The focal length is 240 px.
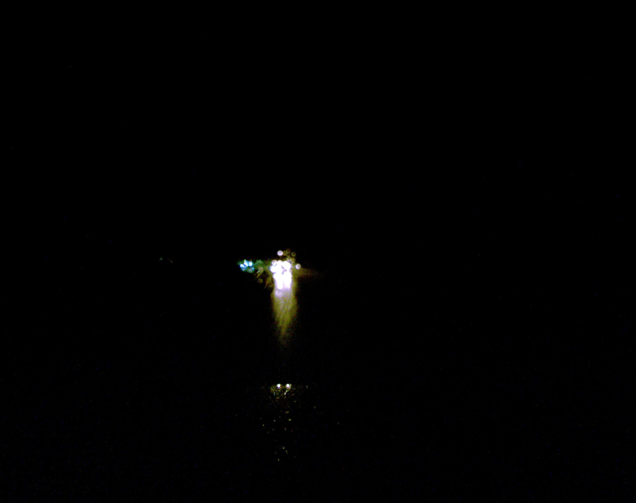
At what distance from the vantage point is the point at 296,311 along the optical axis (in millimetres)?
7789

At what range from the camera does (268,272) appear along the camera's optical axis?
106 ft

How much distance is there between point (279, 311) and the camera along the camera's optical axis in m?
7.69

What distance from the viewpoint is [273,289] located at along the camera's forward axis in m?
13.6

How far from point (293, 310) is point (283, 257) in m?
48.9

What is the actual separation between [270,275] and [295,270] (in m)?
6.65

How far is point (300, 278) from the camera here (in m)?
20.6

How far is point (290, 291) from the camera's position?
12.4 metres

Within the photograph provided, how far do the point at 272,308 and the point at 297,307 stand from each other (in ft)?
2.84

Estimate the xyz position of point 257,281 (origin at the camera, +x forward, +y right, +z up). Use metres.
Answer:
(16.58, -4.18, -2.08)

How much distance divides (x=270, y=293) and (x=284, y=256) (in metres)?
45.6

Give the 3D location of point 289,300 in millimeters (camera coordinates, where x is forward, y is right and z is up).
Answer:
(9927, -1187, -2021)

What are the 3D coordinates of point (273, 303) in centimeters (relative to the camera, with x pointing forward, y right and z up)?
(925, -172, -201)

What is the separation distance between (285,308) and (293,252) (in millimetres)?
43773

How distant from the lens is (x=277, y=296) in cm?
1117

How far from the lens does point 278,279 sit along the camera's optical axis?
2028 cm

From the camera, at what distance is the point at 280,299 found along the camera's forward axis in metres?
10.2

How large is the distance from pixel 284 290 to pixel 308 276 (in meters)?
9.11
